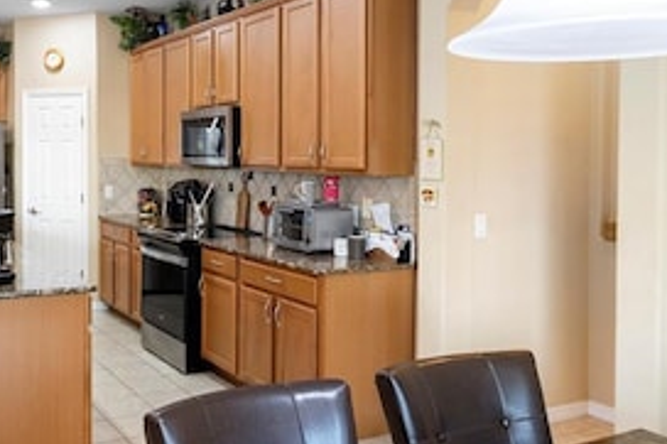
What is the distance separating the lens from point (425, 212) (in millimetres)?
3895

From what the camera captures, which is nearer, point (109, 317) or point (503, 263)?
point (503, 263)

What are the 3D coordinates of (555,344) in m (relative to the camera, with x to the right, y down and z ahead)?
(1.14, 0.64, 4.25)

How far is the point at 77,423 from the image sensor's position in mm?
3038

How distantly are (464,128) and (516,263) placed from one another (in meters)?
0.77

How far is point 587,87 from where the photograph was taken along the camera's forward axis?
4316mm

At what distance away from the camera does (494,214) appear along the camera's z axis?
155 inches

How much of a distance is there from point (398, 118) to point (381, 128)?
124mm

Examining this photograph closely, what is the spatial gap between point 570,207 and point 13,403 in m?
3.04

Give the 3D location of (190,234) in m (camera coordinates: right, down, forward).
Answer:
(-1.03, 0.08, 5.11)

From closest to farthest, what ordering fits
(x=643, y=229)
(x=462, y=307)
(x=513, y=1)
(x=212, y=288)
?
1. (x=513, y=1)
2. (x=643, y=229)
3. (x=462, y=307)
4. (x=212, y=288)

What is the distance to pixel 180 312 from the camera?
4.80 meters

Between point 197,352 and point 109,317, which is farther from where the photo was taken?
point 109,317

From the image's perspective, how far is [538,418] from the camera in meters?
2.05

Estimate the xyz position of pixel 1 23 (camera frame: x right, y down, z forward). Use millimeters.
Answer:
(-3251, -1949, 6633)

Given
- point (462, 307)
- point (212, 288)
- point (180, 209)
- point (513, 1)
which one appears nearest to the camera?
point (513, 1)

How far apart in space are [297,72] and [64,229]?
10.8 feet

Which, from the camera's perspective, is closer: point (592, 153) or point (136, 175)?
point (592, 153)

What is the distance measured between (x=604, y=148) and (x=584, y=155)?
0.12 meters

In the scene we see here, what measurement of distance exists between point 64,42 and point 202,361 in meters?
3.42

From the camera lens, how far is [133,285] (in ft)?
18.6

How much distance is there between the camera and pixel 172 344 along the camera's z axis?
16.0ft

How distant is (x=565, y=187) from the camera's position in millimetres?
4244
